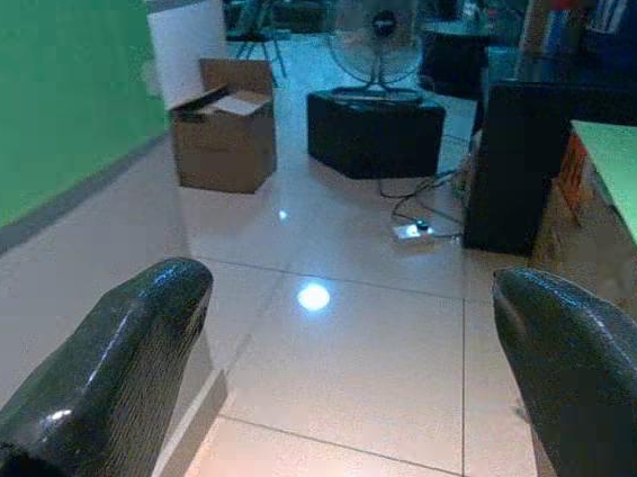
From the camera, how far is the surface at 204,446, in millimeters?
around 872 mm
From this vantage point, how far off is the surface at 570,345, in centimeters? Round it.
around 7 cm
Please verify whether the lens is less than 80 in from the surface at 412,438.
yes
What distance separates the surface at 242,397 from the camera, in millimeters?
around 963 mm
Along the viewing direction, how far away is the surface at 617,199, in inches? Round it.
around 25 in
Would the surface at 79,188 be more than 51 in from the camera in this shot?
no
